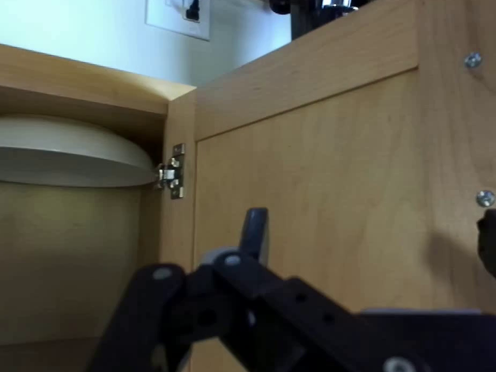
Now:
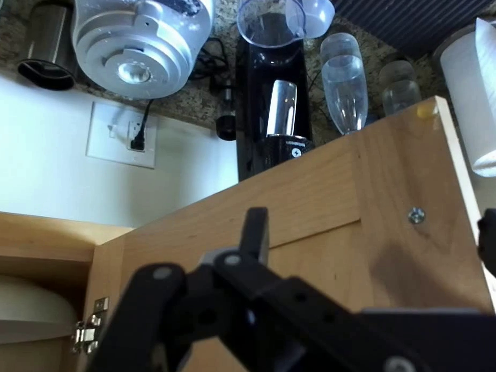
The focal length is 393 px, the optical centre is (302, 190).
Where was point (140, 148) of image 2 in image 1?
[195, 18]
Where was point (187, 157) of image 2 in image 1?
[241, 30]
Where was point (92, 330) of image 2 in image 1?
[172, 171]
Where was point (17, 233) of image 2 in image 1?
[103, 83]
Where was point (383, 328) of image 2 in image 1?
on the gripper
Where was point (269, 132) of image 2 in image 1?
[325, 3]
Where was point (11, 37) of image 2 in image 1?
out of view
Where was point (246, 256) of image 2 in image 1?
on the gripper
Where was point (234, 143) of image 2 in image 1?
[288, 16]
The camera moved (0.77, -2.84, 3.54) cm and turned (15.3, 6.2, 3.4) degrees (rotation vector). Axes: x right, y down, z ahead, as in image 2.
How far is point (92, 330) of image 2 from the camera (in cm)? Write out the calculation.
Match in image 1: (172, 171)
Lens distortion: small
Corrected for the turn = (172, 171) rotated by (-15.3, -6.2, -3.4) degrees = (121, 289)
Parallax in y = 289 - 330 = -41 px
Pixels from centre = 289 - 190 = 99 px
Depth = (focal length * move down - pixels from centre * move ahead) / parallax = (393 * (-2.84) - 99 * 3.54) / (-41) = (-1116.12 - 350.46) / (-41) = -1466.58 / (-41) = 35.8 cm
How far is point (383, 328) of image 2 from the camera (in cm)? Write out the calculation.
Match in image 1: it moves with the camera, so can't triangulate
Depth by eye ≈ 8.8 cm
